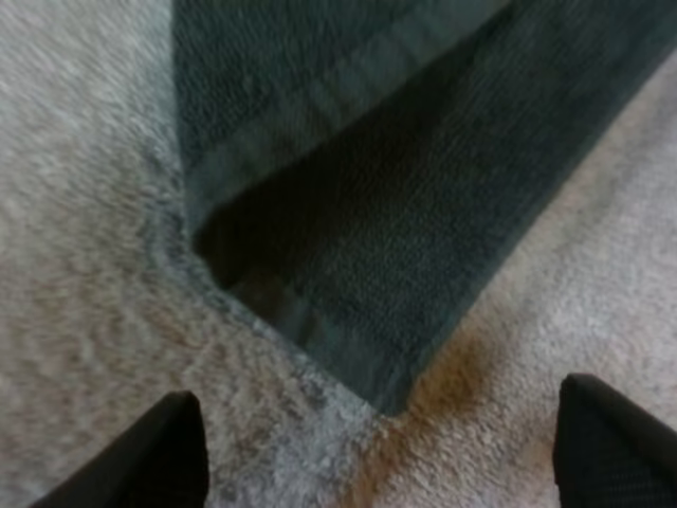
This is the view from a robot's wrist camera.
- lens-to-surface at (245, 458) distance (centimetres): 15
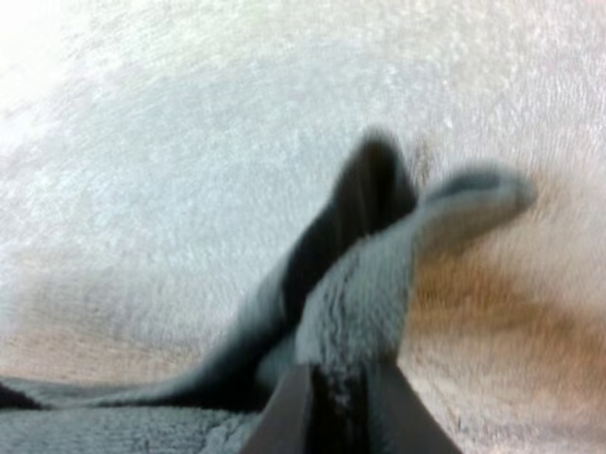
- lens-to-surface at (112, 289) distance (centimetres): 38
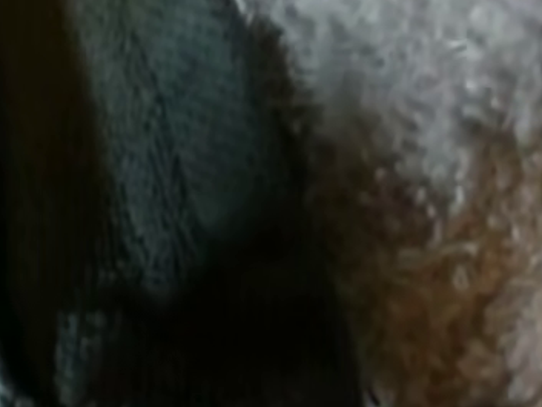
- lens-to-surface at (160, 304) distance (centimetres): 12
